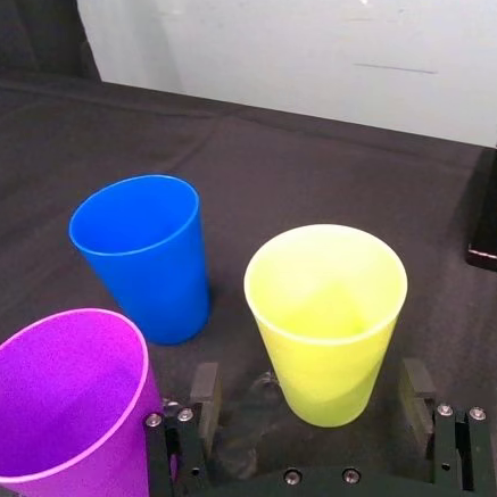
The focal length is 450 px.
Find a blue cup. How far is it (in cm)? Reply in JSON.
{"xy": [146, 254], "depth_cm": 20.1}
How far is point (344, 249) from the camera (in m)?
0.200
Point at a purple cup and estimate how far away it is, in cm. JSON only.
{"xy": [56, 413], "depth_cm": 18.9}
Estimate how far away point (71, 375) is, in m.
0.188
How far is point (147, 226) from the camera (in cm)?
26.1
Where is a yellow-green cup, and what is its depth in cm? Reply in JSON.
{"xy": [326, 321], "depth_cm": 22.5}
